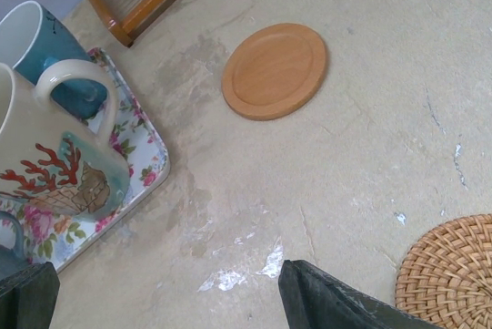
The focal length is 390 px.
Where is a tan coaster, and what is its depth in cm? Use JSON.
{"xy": [483, 281], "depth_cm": 20.9}
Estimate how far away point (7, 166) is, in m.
0.26
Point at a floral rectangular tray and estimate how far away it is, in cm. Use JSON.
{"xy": [60, 235], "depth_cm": 39.1}
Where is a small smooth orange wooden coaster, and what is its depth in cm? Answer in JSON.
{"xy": [276, 63], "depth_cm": 32.4}
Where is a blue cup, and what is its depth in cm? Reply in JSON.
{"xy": [49, 48], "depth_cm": 34.2}
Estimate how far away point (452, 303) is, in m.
0.21
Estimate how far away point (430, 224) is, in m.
0.24
